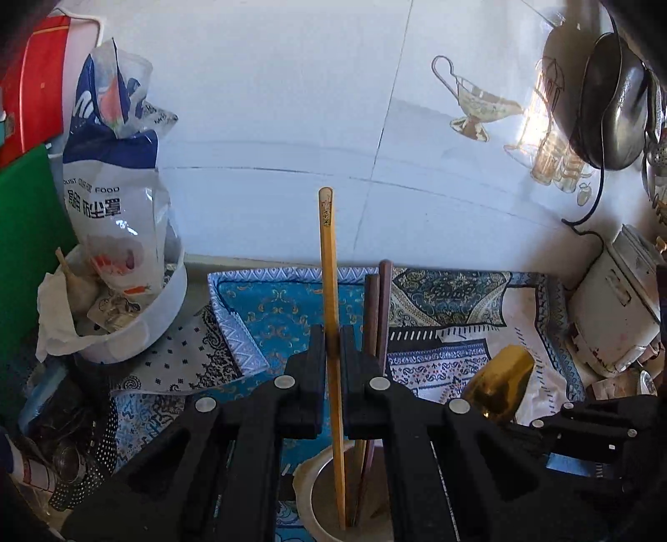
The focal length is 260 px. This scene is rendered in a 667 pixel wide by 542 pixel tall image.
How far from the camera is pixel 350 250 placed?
0.330m

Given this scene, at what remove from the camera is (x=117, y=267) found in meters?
0.162

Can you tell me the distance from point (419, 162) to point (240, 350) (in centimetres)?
27.6

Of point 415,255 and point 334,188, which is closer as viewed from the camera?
point 334,188

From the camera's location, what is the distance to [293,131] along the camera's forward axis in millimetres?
227

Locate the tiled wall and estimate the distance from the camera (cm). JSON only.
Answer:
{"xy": [292, 125], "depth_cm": 22.2}

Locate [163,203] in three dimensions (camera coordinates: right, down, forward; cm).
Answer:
(-14.4, -5.5, 17.5)

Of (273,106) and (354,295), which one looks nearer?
(273,106)

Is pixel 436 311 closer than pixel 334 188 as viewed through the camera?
No

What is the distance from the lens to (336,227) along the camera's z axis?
0.306m

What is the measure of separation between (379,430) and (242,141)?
0.264 metres

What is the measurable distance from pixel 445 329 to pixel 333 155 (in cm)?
28.4

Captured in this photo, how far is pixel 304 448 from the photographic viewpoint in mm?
205

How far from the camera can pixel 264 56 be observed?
17.0cm

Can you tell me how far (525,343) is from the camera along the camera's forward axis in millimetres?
347

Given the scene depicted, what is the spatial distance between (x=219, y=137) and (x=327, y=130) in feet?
0.364

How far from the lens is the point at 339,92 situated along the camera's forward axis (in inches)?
7.92

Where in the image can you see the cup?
(310, 492)

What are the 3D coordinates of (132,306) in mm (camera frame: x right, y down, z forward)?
(-194, 36, 188)
